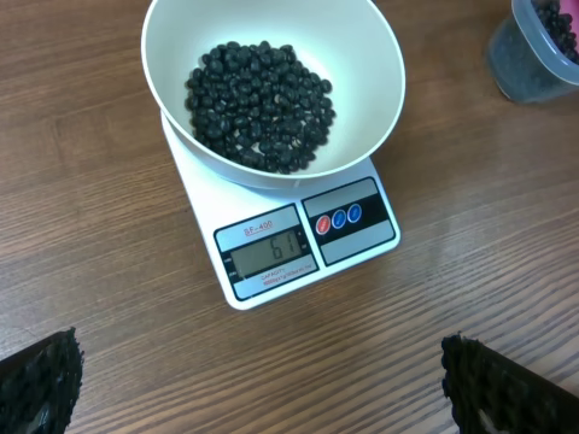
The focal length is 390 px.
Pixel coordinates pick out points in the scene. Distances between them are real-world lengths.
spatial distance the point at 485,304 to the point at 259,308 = 199 mm
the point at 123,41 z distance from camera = 333 mm
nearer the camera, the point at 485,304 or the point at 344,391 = the point at 344,391
